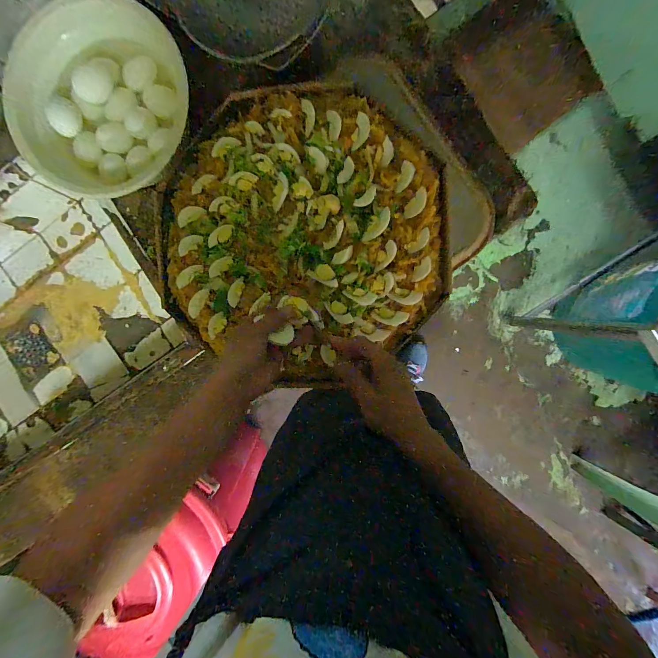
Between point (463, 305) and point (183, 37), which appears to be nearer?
point (183, 37)

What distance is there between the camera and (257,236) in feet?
1.517

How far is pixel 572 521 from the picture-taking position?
1200mm

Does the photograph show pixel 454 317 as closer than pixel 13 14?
No

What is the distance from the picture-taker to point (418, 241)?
43.3cm

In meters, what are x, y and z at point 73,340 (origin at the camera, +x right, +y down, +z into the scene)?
(-0.525, 0.023, 0.672)

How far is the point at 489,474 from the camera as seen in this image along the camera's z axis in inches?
47.36

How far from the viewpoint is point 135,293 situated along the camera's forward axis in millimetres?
650

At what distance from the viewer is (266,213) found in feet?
1.504

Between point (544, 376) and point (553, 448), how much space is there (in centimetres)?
26.4

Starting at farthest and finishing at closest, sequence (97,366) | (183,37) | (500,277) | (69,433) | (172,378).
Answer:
(500,277), (97,366), (69,433), (172,378), (183,37)

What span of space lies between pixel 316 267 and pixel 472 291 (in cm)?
96.4

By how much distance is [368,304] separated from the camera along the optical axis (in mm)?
446

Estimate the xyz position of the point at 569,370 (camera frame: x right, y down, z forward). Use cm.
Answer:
(90.5, 15.6, 123.6)

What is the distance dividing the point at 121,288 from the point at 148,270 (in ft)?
0.527

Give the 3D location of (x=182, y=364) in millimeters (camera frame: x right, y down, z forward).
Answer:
(-244, 59, 547)

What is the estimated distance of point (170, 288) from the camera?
470 millimetres

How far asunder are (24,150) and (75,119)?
83 millimetres

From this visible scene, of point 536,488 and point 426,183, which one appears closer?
point 426,183

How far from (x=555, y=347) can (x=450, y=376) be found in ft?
1.292

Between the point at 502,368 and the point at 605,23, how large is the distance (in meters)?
1.085

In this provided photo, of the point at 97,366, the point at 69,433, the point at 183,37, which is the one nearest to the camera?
the point at 183,37

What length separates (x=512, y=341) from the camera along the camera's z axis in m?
1.216
